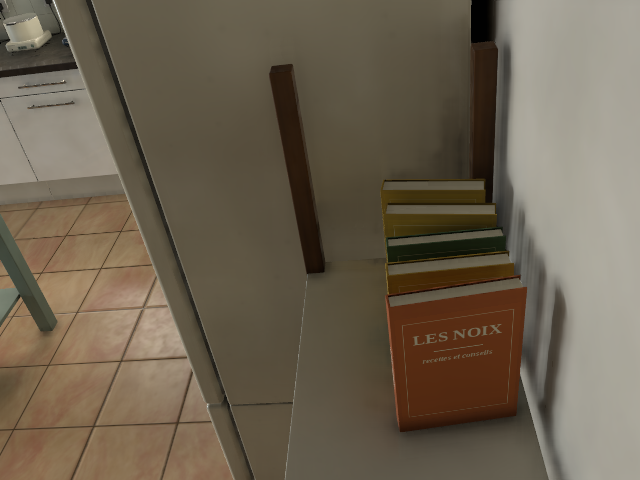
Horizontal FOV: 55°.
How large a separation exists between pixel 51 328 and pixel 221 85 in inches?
89.73

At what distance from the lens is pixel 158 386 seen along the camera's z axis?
2532mm

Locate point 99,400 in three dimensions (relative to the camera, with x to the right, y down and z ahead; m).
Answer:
(-0.907, 0.660, 2.513)

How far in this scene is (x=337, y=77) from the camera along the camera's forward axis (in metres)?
1.007

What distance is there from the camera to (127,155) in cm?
111.6

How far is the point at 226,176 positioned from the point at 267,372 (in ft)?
1.763

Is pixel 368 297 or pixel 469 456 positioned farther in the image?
pixel 368 297

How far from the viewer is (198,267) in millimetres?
1266

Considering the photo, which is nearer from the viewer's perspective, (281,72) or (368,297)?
(281,72)

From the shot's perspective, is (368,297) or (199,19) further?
(368,297)

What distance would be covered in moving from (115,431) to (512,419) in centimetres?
193.5

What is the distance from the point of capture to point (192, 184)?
1146 mm

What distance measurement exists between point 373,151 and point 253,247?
1.049 ft

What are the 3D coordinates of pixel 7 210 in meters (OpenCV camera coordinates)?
(-2.013, -0.190, 3.933)

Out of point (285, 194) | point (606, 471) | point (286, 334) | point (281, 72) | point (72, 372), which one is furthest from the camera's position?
point (72, 372)

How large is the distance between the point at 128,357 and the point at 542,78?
2382 millimetres

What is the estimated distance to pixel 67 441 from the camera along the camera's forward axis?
2.365 metres

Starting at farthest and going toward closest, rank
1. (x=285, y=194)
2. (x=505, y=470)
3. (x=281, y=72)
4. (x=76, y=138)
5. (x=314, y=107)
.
(x=76, y=138), (x=285, y=194), (x=314, y=107), (x=281, y=72), (x=505, y=470)

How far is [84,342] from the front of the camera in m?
2.812

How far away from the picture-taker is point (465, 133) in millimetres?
1054

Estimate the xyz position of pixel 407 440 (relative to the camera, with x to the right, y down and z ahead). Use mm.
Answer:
(118, 271, 826)

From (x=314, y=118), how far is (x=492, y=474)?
62.2 centimetres

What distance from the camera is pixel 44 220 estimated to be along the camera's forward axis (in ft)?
12.355
